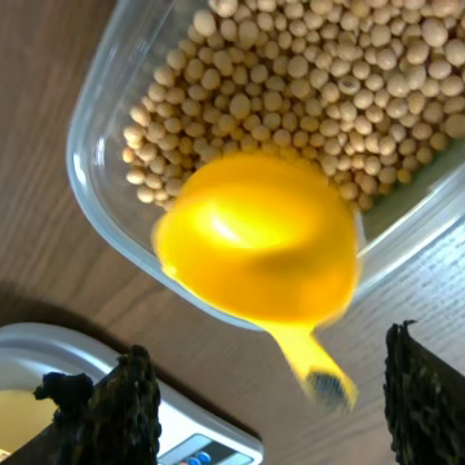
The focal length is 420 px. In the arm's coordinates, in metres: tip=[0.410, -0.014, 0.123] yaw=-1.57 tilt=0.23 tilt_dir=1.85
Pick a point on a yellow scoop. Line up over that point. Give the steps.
Yellow scoop: pixel (253, 239)
Where the gripper would land: (292, 262)
Gap right in the image ≈ -0.014 m
Gap up in the image ≈ 0.007 m
Image right, in the arm's axes = (cos(yaw), sin(yaw)) = (cos(-1.57), sin(-1.57)) = (0.001, -1.000)
Image up, in the arm's axes = (-sin(yaw), cos(yaw)) = (1.000, 0.001)
Move = gap right × image right + gap up × image up = -0.014 × (0.001, -1.000) + 0.007 × (1.000, 0.001) = (0.007, 0.014) m
Goal = tip + move = (0.410, -0.014) + (0.007, 0.014) = (0.417, 0.000) m
Length of the move = √(0.007² + 0.014²) = 0.016 m
Lined up to begin with (within 0.02 m)? 0.016 < 0.02, so yes
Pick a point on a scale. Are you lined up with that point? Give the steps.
Scale: pixel (30, 349)
Where the gripper would land: (292, 262)
Gap right in the image ≈ -0.180 m
Gap up in the image ≈ -0.127 m
Image right, in the arm's axes = (cos(yaw), sin(yaw)) = (cos(-1.57), sin(-1.57)) = (0.001, -1.000)
Image up, in the arm's axes = (-sin(yaw), cos(yaw)) = (1.000, 0.001)
Move = gap right × image right + gap up × image up = -0.180 × (0.001, -1.000) + (-0.127) × (1.000, 0.001) = (-0.127, 0.180) m
Goal = tip + move = (0.410, -0.014) + (-0.127, 0.180) = (0.283, 0.166) m
Length of the move = √((-0.127)² + 0.180²) = 0.220 m
Lined up (within 0.02 m)? 0.220 ≥ 0.02, so no
